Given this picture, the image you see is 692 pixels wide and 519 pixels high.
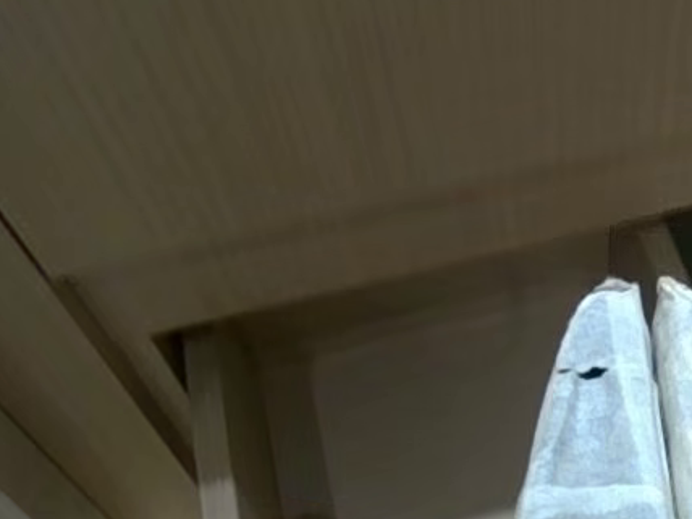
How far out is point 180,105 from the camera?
0.434 meters

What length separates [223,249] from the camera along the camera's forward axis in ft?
1.699

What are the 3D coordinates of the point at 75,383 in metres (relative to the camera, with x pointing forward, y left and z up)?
(0.567, 0.134, -0.065)

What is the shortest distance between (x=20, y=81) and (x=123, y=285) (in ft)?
0.451

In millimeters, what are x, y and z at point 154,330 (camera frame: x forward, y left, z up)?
(568, 95, -38)

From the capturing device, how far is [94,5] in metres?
0.392

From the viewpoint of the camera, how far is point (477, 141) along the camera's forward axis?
0.479m

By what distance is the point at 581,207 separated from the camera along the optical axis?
54.0 cm

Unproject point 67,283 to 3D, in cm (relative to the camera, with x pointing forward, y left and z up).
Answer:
(52.1, 12.5, -1.3)

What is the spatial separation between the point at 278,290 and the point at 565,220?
15.2 cm

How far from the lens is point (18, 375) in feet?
1.819

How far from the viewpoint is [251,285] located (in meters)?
0.547

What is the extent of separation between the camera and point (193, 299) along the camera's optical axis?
550 mm

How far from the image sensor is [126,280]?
0.527 m

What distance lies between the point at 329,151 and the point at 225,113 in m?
0.050
